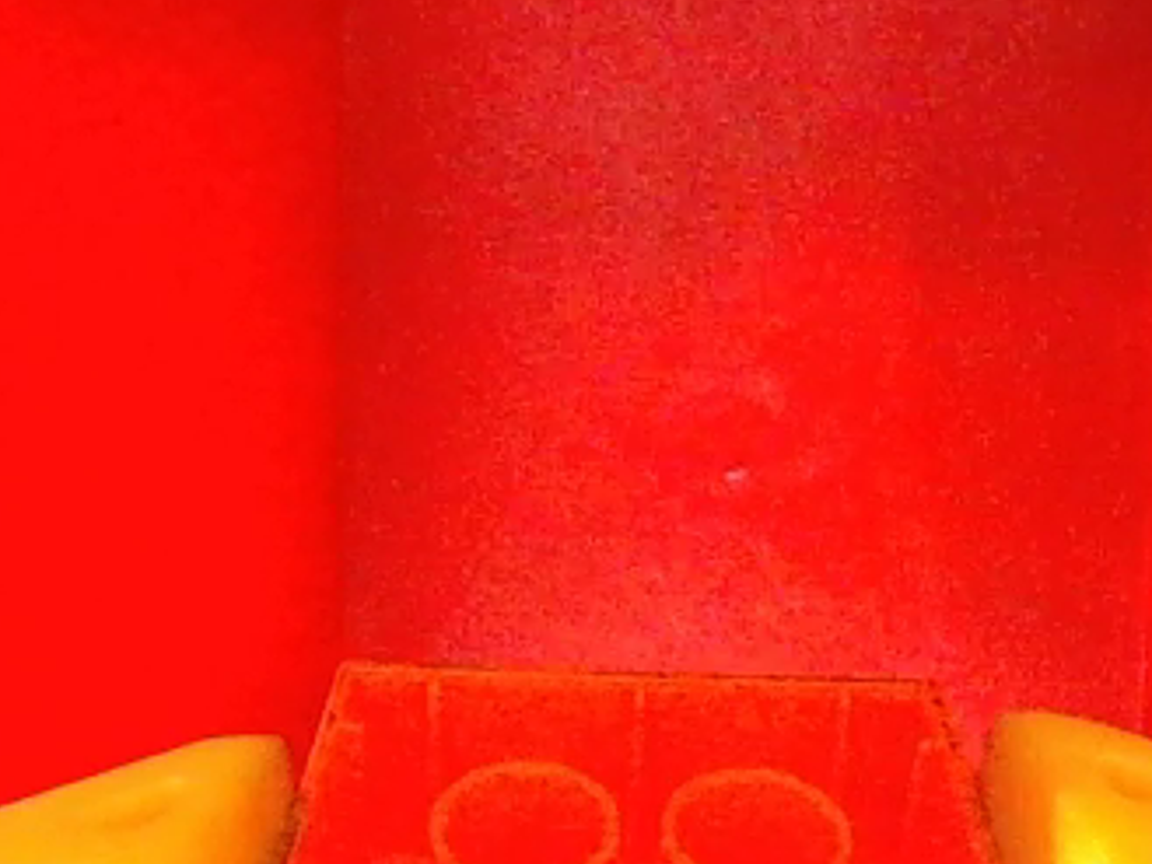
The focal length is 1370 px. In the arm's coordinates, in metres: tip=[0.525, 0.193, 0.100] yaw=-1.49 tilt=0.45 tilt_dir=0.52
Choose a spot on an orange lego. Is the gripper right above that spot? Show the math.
Orange lego: at (642, 841)
Where the gripper would land: (636, 798)
Gap right in the image ≈ 0.001 m
Gap up in the image ≈ -0.003 m
Image right, in the arm's axes = (cos(yaw), sin(yaw)) = (cos(-1.49), sin(-1.49)) = (0.081, -0.997)
Image up, in the arm's axes = (-sin(yaw), cos(yaw)) = (0.997, 0.081)
Move = gap right · image right + gap up · image up = 0.001 · (0.081, -0.997) + (-0.003) · (0.997, 0.081) = (-0.003, -0.001) m
New position = tip + move = (0.525, 0.193) + (-0.003, -0.001) = (0.522, 0.192) m
Distance to move = √((-0.003)² + (-0.001)²) = 0.003 m
Lined up (within 0.02 m)? 0.003 < 0.02, so yes
